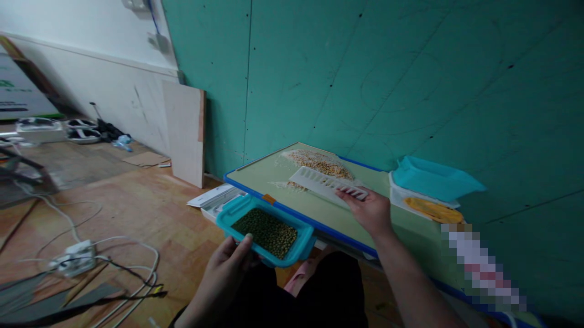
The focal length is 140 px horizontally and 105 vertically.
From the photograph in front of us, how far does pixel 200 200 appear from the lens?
1.04 metres

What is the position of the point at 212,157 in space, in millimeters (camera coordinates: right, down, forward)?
(-699, -60, 1238)

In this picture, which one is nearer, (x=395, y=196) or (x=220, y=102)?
(x=395, y=196)

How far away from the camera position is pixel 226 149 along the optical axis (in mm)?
1093

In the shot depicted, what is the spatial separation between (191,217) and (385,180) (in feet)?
3.99

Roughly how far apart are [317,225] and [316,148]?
0.46m

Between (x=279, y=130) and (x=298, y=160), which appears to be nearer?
(x=298, y=160)

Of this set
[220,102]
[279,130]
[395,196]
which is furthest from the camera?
[220,102]

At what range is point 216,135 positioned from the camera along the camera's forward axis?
1050 mm

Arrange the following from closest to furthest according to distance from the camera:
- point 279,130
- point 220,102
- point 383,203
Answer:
point 383,203 < point 279,130 < point 220,102

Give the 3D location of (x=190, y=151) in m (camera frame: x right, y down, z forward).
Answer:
(-0.758, -0.114, 1.057)

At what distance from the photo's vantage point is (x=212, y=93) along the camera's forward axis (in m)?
0.81

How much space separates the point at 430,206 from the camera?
42.1cm

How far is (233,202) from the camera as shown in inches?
12.93

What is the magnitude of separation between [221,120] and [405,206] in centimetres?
107.8

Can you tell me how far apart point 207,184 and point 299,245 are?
1180mm

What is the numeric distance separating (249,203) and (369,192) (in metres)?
0.30

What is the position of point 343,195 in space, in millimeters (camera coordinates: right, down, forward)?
(102, 87, 285)

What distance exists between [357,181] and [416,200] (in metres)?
0.18

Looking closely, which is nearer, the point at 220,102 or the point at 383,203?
the point at 383,203

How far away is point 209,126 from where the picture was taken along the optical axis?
1.02m

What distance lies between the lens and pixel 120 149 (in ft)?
4.93

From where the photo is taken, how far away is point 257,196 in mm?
356
